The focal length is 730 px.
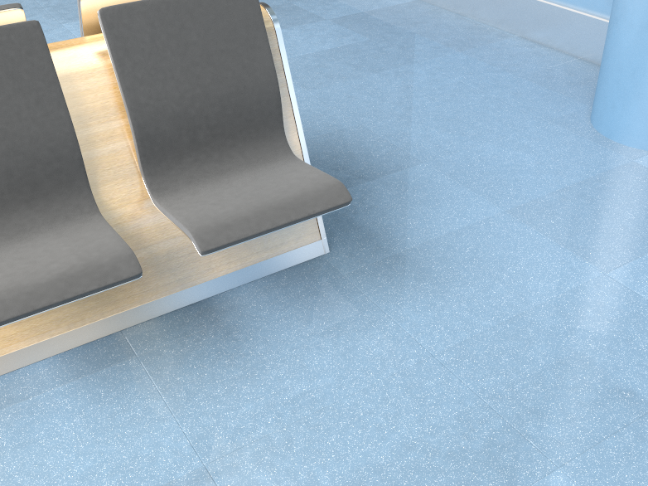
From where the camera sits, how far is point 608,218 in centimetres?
277

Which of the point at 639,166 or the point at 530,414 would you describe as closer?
the point at 530,414

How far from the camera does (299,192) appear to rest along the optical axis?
7.09ft

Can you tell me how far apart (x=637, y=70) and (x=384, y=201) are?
1223mm

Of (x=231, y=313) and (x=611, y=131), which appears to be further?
(x=611, y=131)

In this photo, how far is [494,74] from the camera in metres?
4.02

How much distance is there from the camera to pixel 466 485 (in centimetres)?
177

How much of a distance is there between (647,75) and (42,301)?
254cm

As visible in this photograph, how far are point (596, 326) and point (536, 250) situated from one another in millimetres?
430

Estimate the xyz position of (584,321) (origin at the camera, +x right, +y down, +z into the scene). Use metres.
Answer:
(0.81, 0.24, 2.27)

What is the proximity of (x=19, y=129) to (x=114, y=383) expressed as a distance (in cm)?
75

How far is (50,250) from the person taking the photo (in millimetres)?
1969

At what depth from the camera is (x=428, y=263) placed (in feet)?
8.38

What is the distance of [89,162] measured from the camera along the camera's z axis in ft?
7.16

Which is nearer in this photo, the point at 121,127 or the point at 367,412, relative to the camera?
the point at 367,412

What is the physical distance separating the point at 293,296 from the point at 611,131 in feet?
5.83

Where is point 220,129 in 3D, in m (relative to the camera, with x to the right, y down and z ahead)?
(-0.32, -0.35, 2.31)

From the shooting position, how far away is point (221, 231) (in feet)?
6.61

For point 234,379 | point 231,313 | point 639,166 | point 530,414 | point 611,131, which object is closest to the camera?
point 530,414

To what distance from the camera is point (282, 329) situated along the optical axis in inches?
89.7

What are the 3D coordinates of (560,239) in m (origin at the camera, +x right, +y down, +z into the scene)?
(0.86, -0.01, 2.66)

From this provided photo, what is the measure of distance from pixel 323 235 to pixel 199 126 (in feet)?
1.99

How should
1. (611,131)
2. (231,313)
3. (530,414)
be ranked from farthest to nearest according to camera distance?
(611,131) → (231,313) → (530,414)
